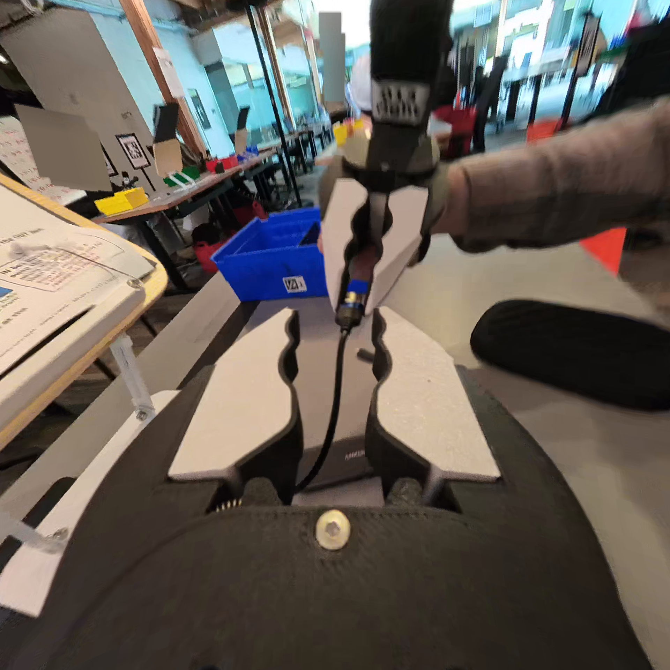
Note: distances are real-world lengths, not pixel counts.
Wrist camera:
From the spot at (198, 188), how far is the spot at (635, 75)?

9.9 feet

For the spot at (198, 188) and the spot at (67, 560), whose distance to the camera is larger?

The spot at (198, 188)

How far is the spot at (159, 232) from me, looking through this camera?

8.4 feet

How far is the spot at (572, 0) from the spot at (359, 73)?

20.1 feet

